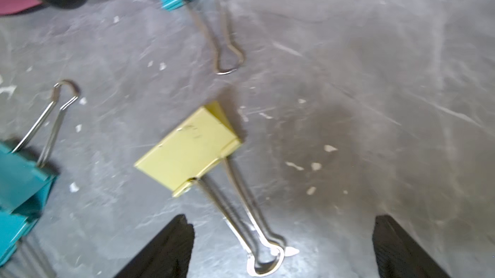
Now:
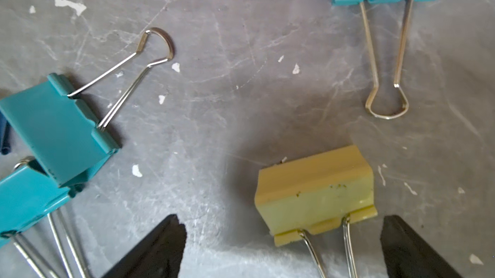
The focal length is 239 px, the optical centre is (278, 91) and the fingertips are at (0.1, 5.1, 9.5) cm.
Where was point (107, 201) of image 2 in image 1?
[58, 219]
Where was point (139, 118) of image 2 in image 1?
[67, 148]
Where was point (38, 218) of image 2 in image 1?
[10, 249]
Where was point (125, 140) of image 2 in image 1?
[61, 168]
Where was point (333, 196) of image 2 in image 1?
[190, 137]
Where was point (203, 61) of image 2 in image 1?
[100, 88]
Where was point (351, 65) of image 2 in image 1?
[198, 46]
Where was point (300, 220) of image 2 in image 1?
[186, 171]
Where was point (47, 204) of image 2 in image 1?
[13, 235]
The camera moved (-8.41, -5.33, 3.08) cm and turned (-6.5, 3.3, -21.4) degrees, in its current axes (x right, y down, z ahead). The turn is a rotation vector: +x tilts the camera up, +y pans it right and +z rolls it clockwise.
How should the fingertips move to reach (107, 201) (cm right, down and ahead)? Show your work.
Same point in image 1: (58, 219)
Lens distortion: small
With the camera's turn undone = (58, 219) rotated by (6.5, -3.3, 21.4) degrees = (11, 101)
Shift in y = 101 - 201 = -100 px
Pixels from centre = 101 - 91 = 10 px
Depth = (focal length * move down - pixels from centre * move ahead) / shift = (239 * (-5.33) - 10 * 3.08) / (-100) = (-1273.87 - 30.8) / (-100) = -1304.67 / (-100) = 13.0 cm
Right of the camera ~ -9.3 cm
Down from the camera ~ 5.6 cm
From the fingertips = (right, down, depth) - fingertips = (-9.3, 5.6, 13.0) - (0.1, 5.1, 9.5) = (-9.4, 0.5, 3.5) cm
Would the fingertips close on that exact spot? no
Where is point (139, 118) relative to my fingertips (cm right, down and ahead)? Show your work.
Same point in image 1: (67, 148)
Lens distortion: small
With the camera's turn undone = (67, 148) rotated by (6.5, -3.3, 21.4) degrees = (40, 36)
Shift in x = 40 - 139 = -99 px
Pixels from centre = 40 - 278 = -238 px
Depth = (focal length * move right - pixels from centre * move ahead) / shift = (239 * (-8.41) - (-238) * 3.08) / (-99) = (-2009.99 - (-733.04)) / (-99) = -1276.95 / (-99) = 12.9 cm
Right of the camera ~ -7.5 cm
Down from the camera ~ 1.3 cm
From the fingertips = (right, down, depth) - fingertips = (-7.5, 1.3, 12.9) - (0.1, 5.1, 9.5) = (-7.6, -3.8, 3.4) cm
Would the fingertips close on that exact spot? no
